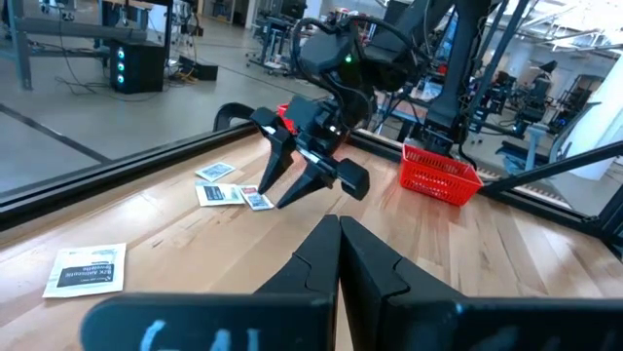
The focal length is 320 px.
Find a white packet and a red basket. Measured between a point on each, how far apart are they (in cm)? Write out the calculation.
White packet: pixel (88, 269), depth ≈ 26.1 cm
Red basket: pixel (440, 176), depth ≈ 57.2 cm
Difference across the image ≈ 42.6 cm
Depth difference = 57.2 − 26.1 = 31.1 cm
Distance = √(difference across the image² + depth difference²) = √(42.6² + 31.1²) = 52.7 cm
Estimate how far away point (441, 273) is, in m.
0.39
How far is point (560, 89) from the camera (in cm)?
316.2
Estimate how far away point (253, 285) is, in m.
0.29
